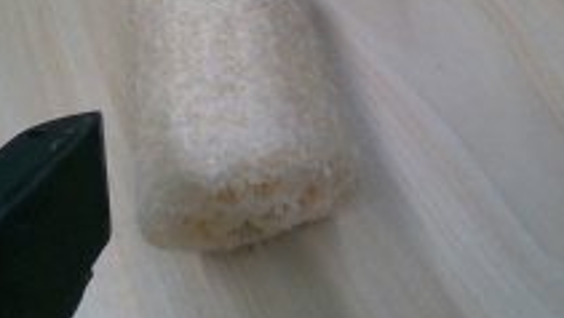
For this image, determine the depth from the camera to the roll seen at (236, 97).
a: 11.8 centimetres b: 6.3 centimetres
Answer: a: 11.8 centimetres
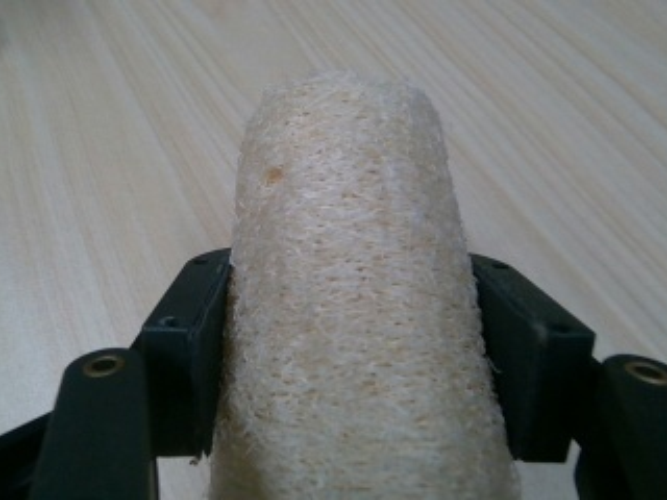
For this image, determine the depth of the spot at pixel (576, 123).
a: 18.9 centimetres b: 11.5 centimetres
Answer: a: 18.9 centimetres
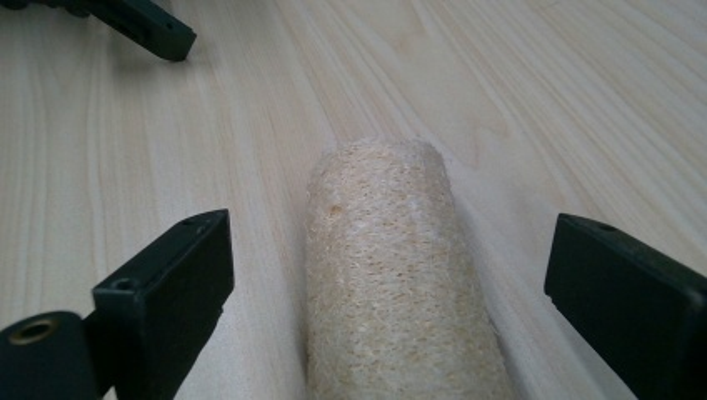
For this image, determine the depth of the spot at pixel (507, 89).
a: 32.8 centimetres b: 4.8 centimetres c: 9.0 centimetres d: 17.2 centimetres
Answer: d: 17.2 centimetres
